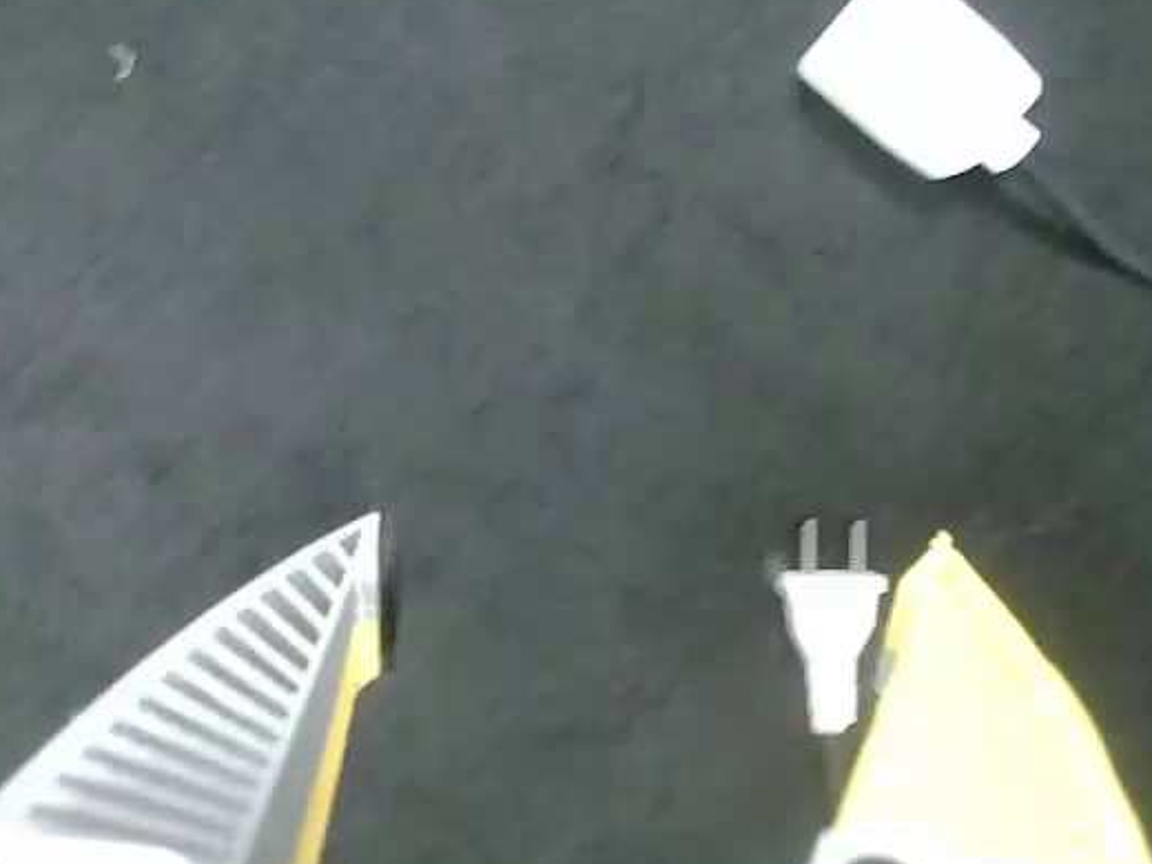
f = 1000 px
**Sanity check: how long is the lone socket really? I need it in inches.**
Around 2.3 inches long.

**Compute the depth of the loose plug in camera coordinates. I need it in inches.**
The camera is 10.3 inches from the loose plug.

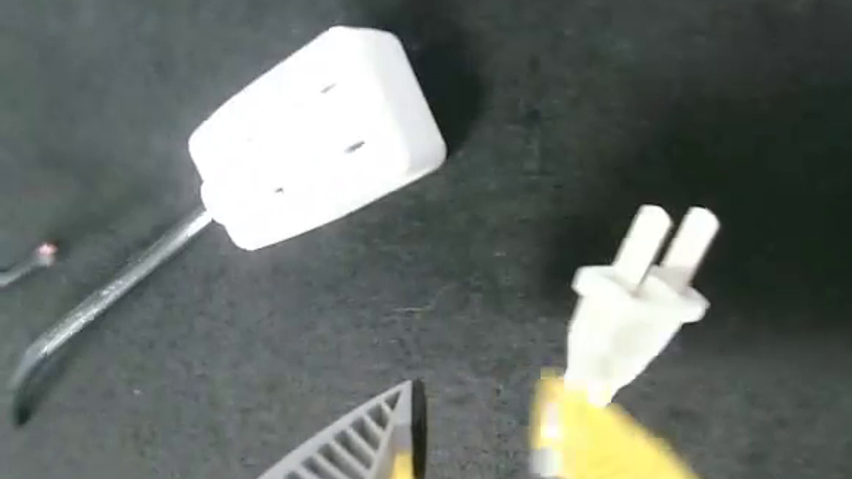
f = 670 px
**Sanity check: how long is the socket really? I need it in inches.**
Around 2.2 inches long.

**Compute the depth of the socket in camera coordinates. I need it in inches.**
The camera is 5.5 inches from the socket.

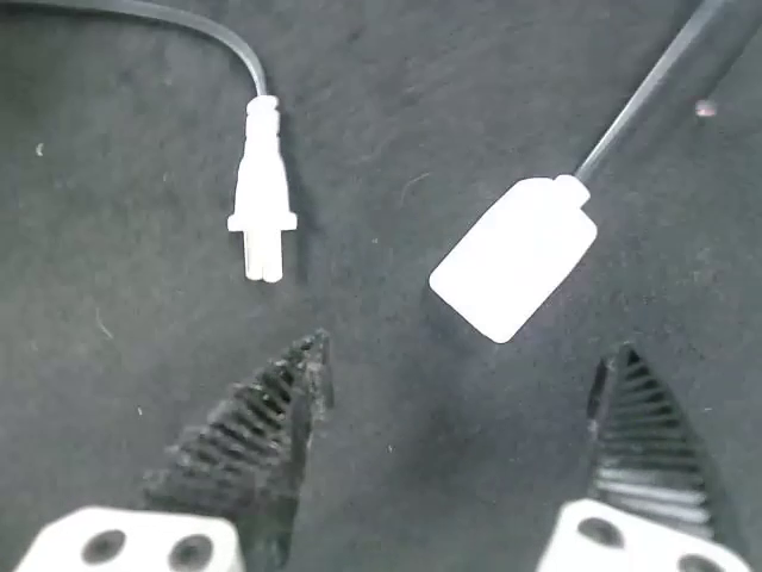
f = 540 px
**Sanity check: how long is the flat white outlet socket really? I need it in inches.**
Around 2.4 inches long.

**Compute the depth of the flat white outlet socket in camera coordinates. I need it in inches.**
The camera is 6.9 inches from the flat white outlet socket.

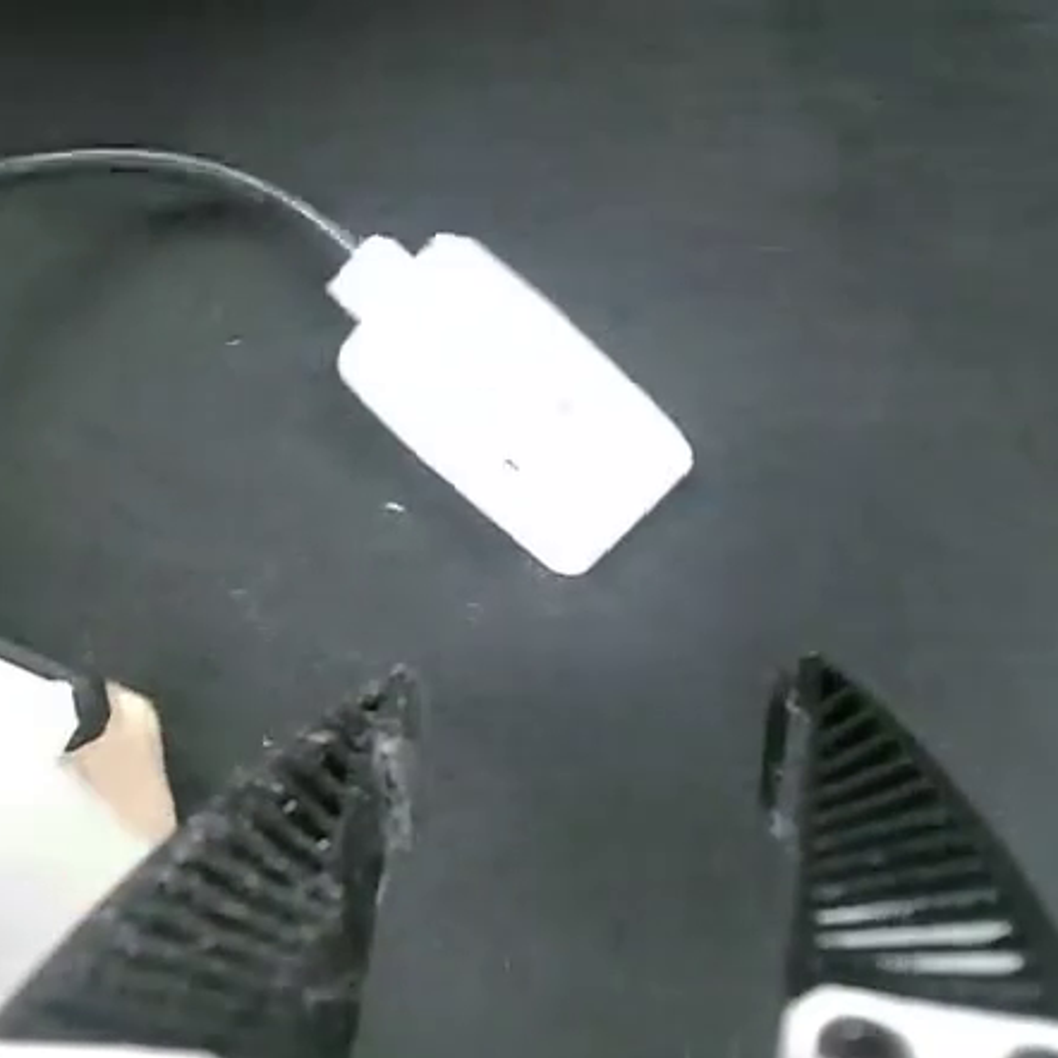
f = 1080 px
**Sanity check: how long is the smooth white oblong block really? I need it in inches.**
Around 2.6 inches long.

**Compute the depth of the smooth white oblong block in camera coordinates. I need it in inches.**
The camera is 7.2 inches from the smooth white oblong block.

